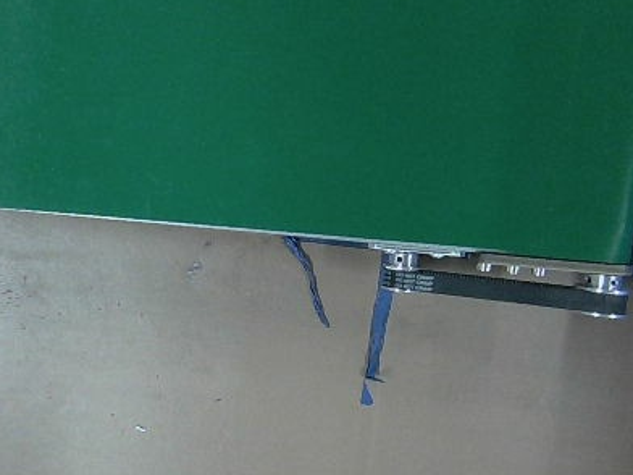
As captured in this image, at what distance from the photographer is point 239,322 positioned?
1.512ft

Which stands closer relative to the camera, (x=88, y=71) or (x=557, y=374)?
(x=88, y=71)

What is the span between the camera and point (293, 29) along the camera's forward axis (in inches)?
15.02

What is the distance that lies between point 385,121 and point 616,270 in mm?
139

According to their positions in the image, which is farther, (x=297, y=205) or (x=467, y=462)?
(x=467, y=462)

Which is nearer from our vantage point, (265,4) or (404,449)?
(265,4)

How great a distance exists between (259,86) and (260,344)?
6.44 inches

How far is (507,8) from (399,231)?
0.396 ft

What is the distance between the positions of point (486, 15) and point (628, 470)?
0.960ft

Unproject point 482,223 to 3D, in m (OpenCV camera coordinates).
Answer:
(0.084, -0.007, 0.392)

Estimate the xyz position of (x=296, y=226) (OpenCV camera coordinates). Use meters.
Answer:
(-0.010, -0.005, 0.386)

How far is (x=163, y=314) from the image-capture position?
0.46m

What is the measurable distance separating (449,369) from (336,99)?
0.614ft

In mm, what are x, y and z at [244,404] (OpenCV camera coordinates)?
(-45, 105, 464)

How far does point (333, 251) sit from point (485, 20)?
155mm

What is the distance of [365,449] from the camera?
46.9 centimetres

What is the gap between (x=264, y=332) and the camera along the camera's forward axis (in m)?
0.46

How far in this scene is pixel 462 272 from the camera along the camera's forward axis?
40.6 cm

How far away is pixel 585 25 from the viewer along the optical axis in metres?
0.39

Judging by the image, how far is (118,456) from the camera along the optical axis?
1.514 feet

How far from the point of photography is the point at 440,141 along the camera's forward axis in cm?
38.9
